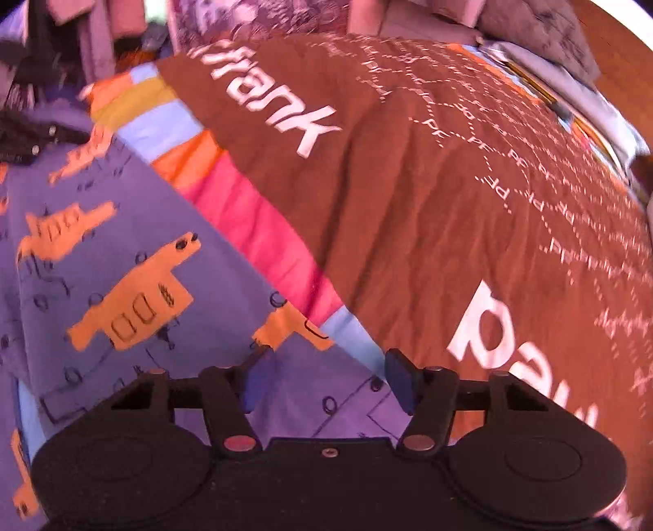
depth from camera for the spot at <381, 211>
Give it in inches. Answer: approx. 8.9 inches
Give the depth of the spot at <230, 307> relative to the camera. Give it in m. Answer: approx. 0.166 meters
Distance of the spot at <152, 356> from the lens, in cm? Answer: approx. 14.2 centimeters
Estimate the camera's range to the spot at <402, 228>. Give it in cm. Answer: approx. 22.4 centimeters
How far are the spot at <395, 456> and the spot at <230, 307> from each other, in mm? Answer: approx. 135 millimeters
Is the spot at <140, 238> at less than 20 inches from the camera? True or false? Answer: true
